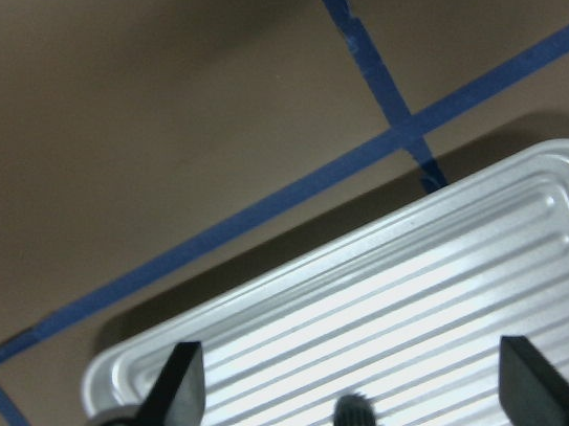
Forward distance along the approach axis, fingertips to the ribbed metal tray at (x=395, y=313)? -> about 6.1 centimeters
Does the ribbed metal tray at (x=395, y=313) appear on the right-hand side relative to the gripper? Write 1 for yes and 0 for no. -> 1
